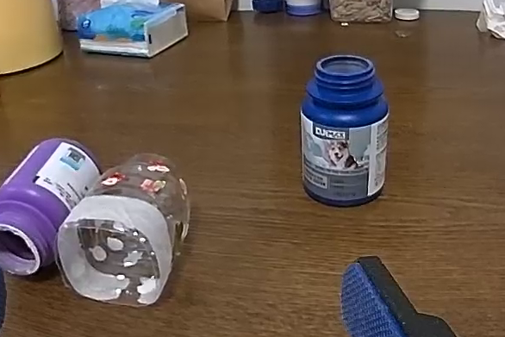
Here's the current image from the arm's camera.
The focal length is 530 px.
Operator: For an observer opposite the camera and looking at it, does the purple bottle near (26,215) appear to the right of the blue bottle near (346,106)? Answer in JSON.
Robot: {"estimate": "yes"}
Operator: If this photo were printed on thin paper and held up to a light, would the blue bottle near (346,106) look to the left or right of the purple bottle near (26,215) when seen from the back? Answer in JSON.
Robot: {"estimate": "left"}
